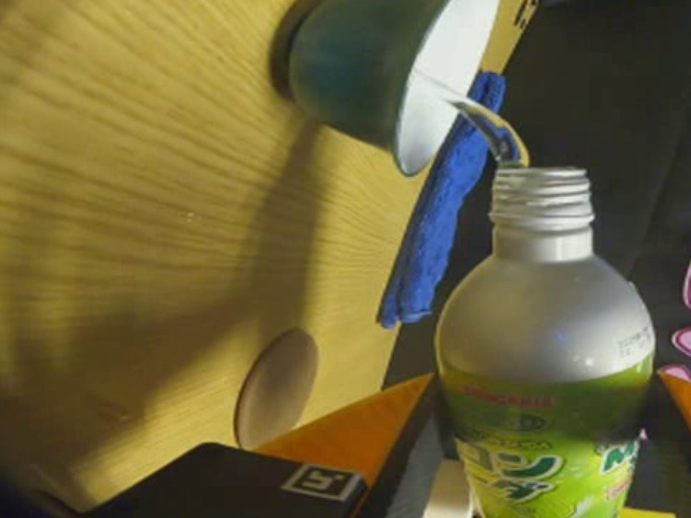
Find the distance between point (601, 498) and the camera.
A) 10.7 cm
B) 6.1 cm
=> A)
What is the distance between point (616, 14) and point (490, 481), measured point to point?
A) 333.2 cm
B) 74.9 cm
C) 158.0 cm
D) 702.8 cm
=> B)
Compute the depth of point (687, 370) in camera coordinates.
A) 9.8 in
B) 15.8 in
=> B)
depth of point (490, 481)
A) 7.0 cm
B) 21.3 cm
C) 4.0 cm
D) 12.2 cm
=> D)
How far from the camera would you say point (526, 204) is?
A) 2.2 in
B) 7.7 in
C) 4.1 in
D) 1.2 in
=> C)
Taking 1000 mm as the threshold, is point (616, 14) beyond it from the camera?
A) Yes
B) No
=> B)
